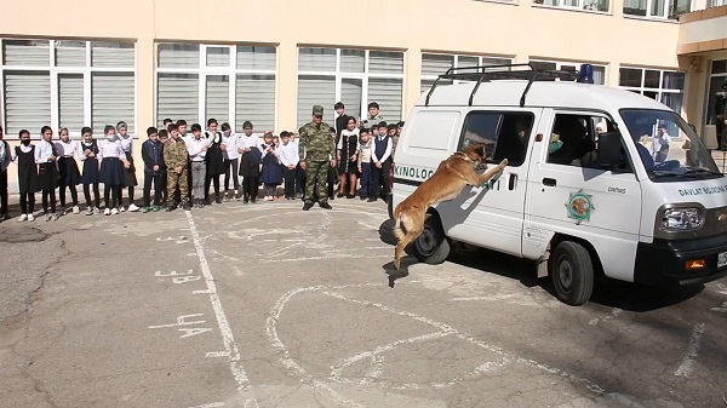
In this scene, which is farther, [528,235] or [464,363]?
[528,235]

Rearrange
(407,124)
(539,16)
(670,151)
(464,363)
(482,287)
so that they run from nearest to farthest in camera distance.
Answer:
(464,363)
(670,151)
(482,287)
(407,124)
(539,16)

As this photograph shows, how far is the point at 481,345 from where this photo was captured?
5629mm

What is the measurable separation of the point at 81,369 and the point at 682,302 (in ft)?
19.4

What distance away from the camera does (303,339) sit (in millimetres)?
5750

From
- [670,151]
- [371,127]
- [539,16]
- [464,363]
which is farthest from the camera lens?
[539,16]

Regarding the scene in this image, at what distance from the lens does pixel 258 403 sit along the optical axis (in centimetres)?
454

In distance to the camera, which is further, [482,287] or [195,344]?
[482,287]

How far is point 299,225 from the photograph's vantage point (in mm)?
10992

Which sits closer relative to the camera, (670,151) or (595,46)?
(670,151)

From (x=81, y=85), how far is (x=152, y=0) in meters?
2.66

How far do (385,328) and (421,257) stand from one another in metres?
2.60

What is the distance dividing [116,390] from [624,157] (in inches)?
192

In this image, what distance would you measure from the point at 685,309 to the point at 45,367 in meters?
6.04

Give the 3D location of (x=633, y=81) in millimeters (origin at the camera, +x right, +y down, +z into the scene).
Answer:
(8317, -3775, 20125)

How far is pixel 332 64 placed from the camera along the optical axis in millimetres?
17031

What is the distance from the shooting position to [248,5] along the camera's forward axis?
15789 millimetres

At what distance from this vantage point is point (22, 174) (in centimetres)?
1129

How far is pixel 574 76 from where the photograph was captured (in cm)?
764

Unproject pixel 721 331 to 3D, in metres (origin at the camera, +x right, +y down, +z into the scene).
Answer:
(3.35, 1.19, 6.10)

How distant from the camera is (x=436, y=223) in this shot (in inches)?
326

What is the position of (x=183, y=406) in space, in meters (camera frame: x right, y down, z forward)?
(-1.24, 1.40, 4.50)

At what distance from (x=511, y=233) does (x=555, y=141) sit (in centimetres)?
110
